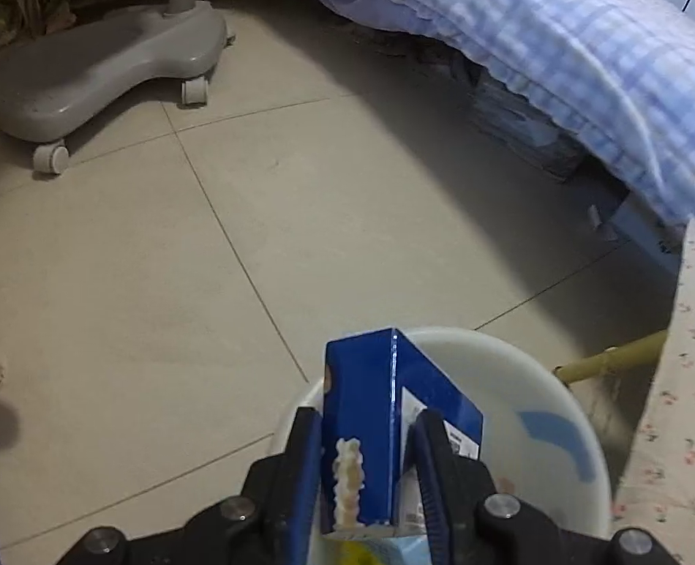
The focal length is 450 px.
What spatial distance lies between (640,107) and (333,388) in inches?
22.75

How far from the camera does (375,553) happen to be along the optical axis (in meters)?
0.198

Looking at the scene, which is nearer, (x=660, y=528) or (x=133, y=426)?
(x=660, y=528)

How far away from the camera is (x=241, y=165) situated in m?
0.748

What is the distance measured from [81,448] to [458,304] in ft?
1.783

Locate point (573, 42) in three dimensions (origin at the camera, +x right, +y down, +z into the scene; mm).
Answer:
(312, -344, 511)

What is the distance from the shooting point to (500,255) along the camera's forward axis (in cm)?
72.3

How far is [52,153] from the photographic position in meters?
0.645

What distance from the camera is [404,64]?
1.082 meters

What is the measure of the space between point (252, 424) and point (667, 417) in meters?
0.422

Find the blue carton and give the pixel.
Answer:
[386,429]

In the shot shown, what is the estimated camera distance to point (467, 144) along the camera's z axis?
90.3 cm

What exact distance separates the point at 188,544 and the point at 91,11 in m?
1.476

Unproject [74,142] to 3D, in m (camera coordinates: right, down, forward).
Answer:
(-0.531, -0.279, 0.730)

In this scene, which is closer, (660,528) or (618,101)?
(660,528)

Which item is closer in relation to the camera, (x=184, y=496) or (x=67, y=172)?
(x=184, y=496)

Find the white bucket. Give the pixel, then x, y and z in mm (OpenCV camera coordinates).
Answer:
(562,407), at (121, 69, 226)

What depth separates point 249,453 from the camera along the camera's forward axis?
0.472 metres

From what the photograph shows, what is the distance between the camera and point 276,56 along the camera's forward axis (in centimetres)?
101.1
